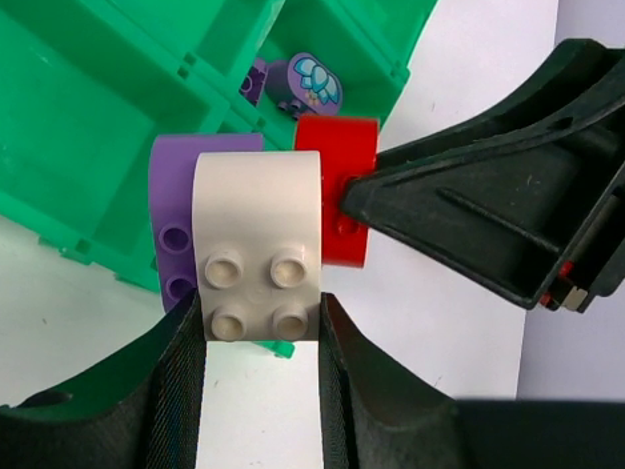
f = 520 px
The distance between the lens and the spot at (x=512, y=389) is 78 cm.
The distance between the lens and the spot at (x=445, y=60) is 60 cm.
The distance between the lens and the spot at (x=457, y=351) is 67 cm.
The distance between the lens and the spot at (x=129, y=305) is 36 cm.
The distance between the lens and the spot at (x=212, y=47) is 35 cm.
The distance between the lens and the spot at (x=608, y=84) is 18 cm.
